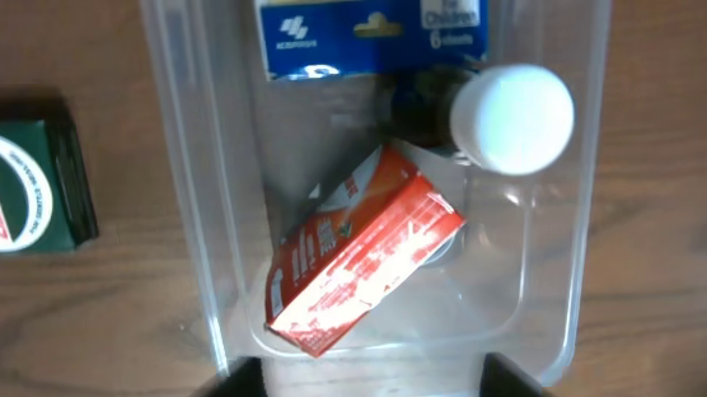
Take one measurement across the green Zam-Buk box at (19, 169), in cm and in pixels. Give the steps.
Physical size ≈ 6.2 cm
Opposite edges: (17, 120), (25, 252)
Size in pixels = √((25 - 17)² + (252 - 120)²) = 132 px
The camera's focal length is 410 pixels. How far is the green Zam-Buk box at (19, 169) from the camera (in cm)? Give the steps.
Distance from the camera = focal length × physical size / size in pixels = 410 × 6.2 / 132 = 19.3 cm
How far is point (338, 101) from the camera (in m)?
0.214
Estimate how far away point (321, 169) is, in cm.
22.3
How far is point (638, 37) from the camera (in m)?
0.219
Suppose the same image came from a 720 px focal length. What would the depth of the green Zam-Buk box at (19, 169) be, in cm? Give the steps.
Distance from the camera = focal length × physical size / size in pixels = 720 × 6.2 / 132 = 33.8 cm
